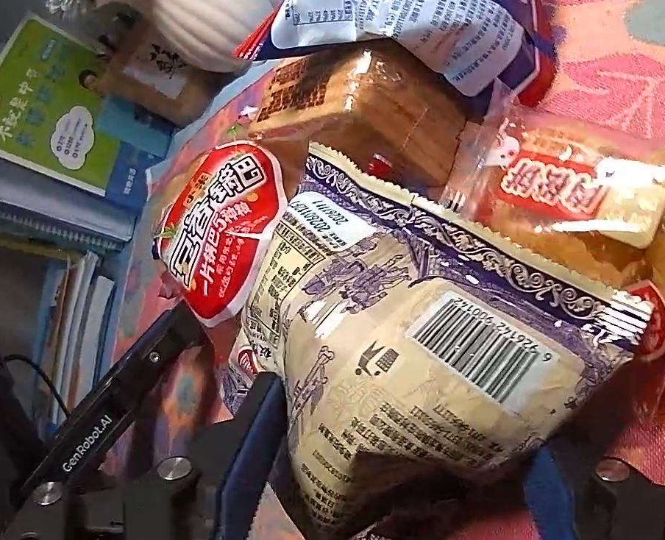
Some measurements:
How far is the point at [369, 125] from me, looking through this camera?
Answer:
13.6 cm
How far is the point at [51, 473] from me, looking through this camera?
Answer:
15.6 cm
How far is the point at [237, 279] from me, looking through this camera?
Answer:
16.3 cm
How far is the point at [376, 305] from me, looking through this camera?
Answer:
9.3 cm
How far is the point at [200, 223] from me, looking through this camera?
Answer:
17.6 cm
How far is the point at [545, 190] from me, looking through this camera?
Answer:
10.0 cm
